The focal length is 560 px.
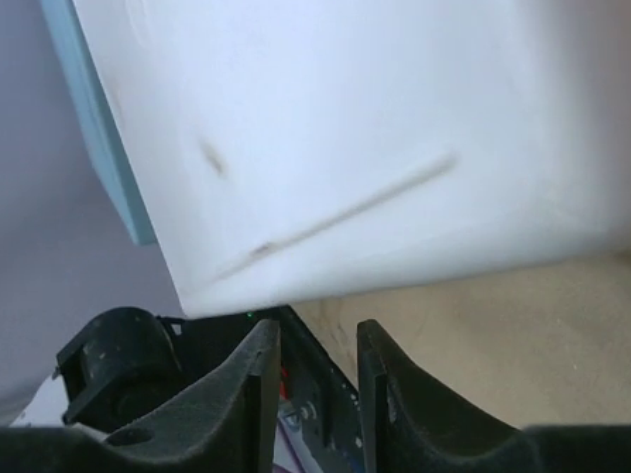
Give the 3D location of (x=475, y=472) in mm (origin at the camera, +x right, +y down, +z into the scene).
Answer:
(13, 19, 42)

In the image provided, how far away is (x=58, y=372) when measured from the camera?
1.311 ft

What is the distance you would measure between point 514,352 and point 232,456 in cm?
14.4

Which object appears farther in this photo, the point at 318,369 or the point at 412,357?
the point at 318,369

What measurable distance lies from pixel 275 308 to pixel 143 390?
11.0 cm

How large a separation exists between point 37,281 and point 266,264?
0.589 meters

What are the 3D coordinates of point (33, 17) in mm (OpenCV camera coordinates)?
(-259, -200, 520)

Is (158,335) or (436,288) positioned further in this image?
(158,335)

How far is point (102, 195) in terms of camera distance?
2.073 feet

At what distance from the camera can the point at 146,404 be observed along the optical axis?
36.8 cm

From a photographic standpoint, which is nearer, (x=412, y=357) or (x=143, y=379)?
(x=412, y=357)

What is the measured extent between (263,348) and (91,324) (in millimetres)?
330

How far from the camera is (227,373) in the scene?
0.334 feet

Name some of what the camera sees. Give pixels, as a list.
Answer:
- white basket [326, 95]

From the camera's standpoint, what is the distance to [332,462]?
40.4 centimetres

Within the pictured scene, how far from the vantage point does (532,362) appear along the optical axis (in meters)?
0.182

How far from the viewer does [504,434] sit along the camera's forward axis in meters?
0.072

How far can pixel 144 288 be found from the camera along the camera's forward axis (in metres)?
0.717
